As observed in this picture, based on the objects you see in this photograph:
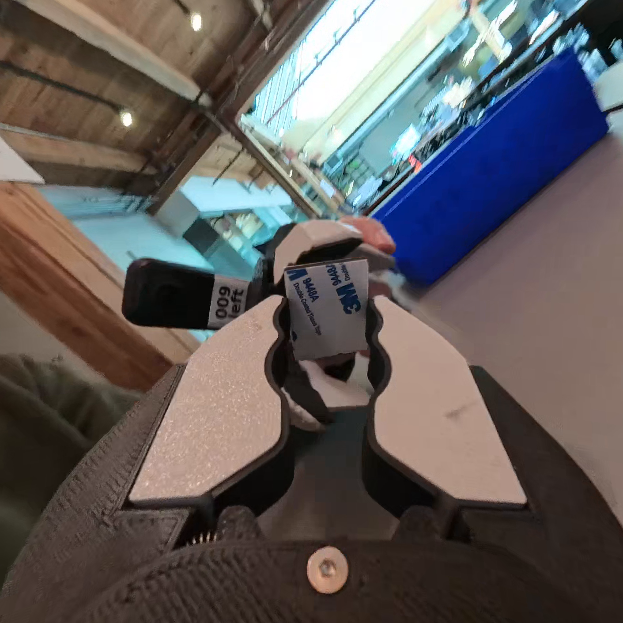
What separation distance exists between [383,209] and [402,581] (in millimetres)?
609

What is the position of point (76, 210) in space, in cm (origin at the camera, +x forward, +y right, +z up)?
(411.5, -259.1, 111.6)

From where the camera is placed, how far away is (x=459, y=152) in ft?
1.276

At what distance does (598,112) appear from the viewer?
0.383m

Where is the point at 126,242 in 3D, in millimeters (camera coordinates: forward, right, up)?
(4744, -2372, 889)

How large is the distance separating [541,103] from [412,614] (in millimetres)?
486

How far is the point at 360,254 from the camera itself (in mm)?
186

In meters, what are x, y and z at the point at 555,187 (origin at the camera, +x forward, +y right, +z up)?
(0.384, 0.270, 0.137)

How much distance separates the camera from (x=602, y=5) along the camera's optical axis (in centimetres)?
240.3

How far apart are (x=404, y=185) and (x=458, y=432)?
59.3cm

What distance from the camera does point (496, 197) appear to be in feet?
1.335

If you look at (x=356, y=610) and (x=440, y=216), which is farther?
(x=440, y=216)

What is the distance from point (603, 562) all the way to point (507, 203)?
0.436m

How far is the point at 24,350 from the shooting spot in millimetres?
3168

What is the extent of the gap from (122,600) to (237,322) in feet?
0.238

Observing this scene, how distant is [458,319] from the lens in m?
0.314

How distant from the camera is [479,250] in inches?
15.98

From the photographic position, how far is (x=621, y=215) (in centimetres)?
24.8

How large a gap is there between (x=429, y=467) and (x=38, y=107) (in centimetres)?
467.1
